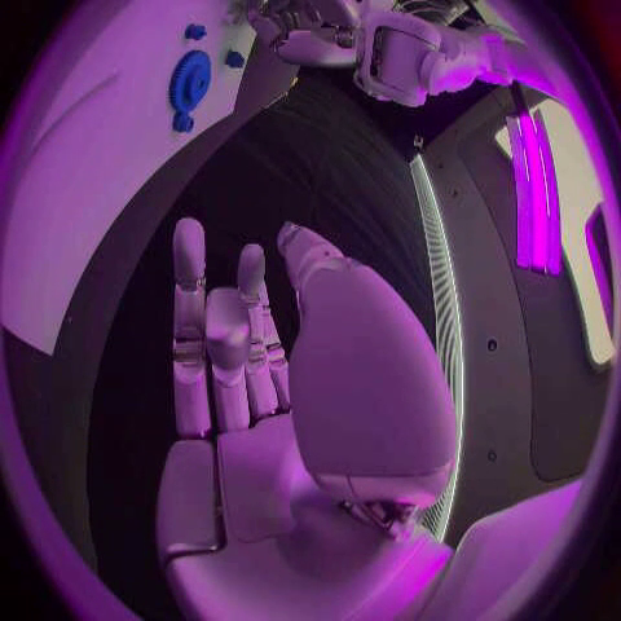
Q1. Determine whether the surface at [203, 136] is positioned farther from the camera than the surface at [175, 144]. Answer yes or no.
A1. yes

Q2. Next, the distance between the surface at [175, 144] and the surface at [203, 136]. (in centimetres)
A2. My estimate is 8.1 cm.

